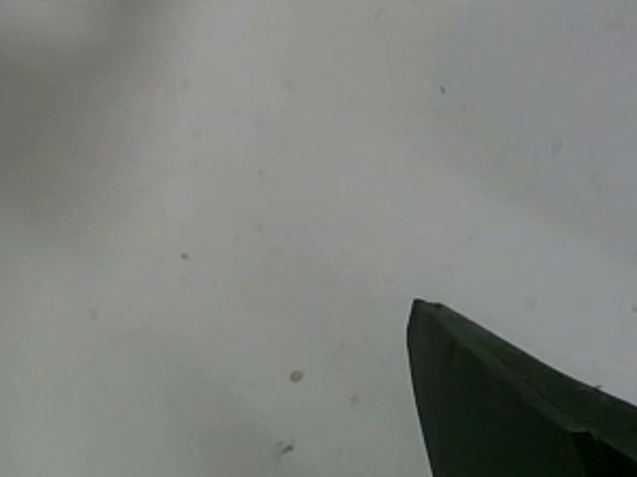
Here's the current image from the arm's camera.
[request] Would you say point column 548, row 280 lies more than 5 inches from where the camera is? Yes or no?
[reply] yes
[request] Looking at this photo, is point column 471, row 346 or point column 184, row 373 farther from where the picture was taken? Answer in a sentence.
[reply] Point column 184, row 373 is the more distant one.
[request] From the camera, how far is point column 75, row 107, in inches? Answer in a sentence.
[reply] I'd estimate 15.1 inches.
